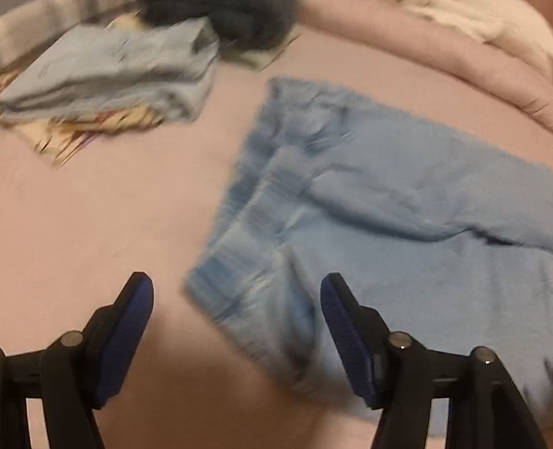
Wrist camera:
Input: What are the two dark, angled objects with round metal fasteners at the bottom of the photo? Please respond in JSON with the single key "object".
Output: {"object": "gripper fingers"}
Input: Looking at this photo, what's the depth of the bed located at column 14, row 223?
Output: 17.5 cm or so.
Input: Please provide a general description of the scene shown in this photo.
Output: A light blue denim garment lies spread out and partly bunched on a soft, pinkish surface, with two dark gripper fingers in the foreground. Folded clothes are piled at the upper left, and further fabric lies along the upper edge of the view.
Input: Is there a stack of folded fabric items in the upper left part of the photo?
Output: Yes, there is.
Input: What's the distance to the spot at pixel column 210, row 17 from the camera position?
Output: 30.0 cm, roughly.
